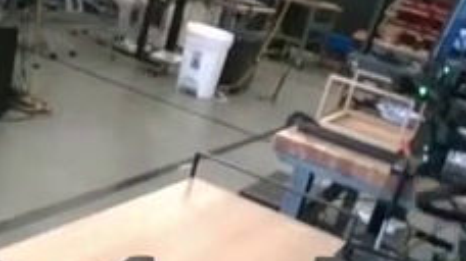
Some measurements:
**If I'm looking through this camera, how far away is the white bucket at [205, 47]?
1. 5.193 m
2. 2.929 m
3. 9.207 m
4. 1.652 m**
1

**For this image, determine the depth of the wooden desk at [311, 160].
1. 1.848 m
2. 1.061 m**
1

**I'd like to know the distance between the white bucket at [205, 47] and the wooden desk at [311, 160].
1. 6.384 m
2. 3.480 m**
2

